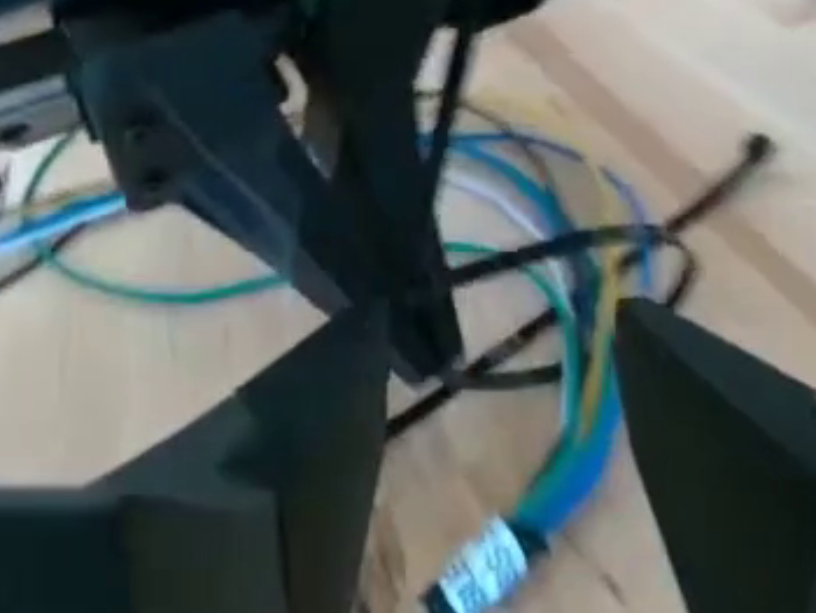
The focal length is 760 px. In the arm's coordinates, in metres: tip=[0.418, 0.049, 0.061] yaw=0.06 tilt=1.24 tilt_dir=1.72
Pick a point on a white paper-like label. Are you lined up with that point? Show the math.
White paper-like label: pixel (486, 569)
Where the gripper would land, going straight down: (580, 555)
Gap right in the picture ≈ -0.018 m
Gap up in the picture ≈ -0.004 m
Picture right, in the arm's axes = (cos(yaw), sin(yaw)) = (cos(0.06), sin(0.06)) = (0.998, 0.060)
Picture up, in the arm's axes = (-sin(yaw), cos(yaw)) = (-0.060, 0.998)
Move = gap right × picture right + gap up × picture up = -0.018 × (0.998, 0.060) + (-0.004) × (-0.060, 0.998) = (-0.018, -0.005) m
Target = tip + move = (0.418, 0.049) + (-0.018, -0.005) = (0.400, 0.044) m
Distance to move = √((-0.018)² + (-0.005)²) = 0.019 m
Lined up (within 0.02 m)? 0.019 < 0.02, so yes
